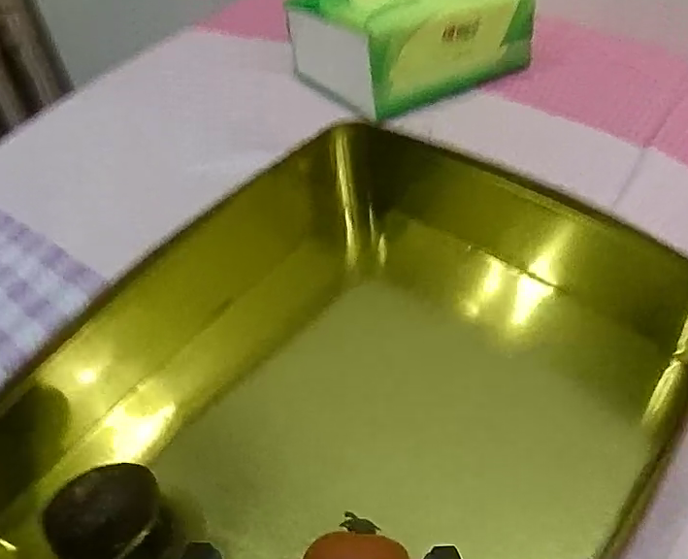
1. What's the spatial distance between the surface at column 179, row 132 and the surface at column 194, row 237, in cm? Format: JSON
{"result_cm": 18.0}
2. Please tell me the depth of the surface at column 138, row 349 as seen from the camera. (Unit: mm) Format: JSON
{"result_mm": 218}
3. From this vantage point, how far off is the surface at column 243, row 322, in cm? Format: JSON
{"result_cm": 24.5}
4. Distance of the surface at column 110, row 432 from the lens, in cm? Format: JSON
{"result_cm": 21.2}
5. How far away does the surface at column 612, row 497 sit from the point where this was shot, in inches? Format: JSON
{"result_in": 6.8}
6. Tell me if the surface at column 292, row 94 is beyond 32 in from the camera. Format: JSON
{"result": false}
